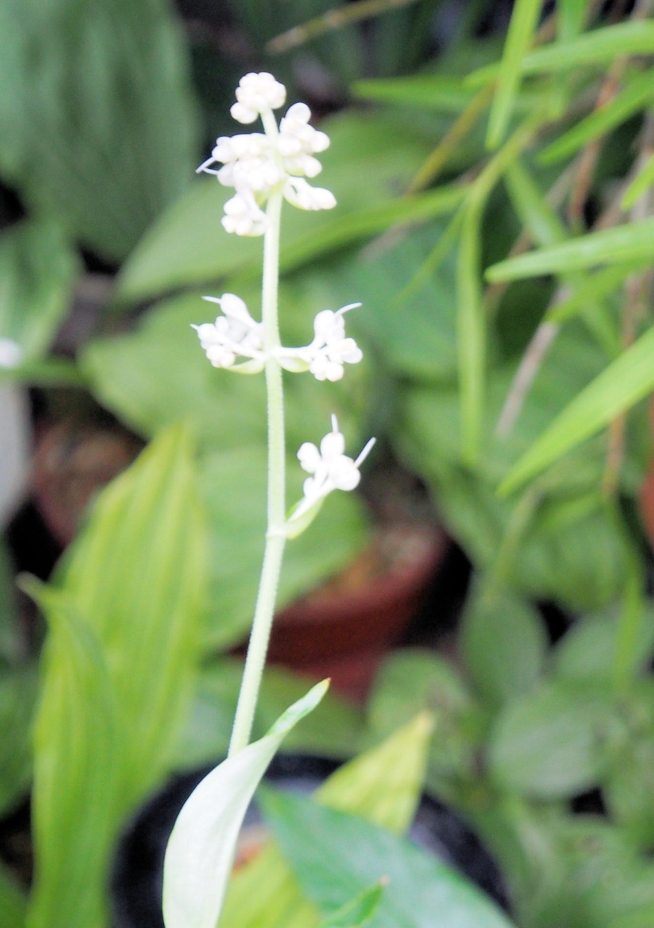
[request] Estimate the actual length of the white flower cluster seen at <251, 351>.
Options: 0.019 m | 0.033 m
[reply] 0.033 m
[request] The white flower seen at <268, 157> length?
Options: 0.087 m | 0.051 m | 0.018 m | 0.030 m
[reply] 0.030 m
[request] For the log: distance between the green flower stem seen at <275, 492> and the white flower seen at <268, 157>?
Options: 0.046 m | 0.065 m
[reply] 0.065 m
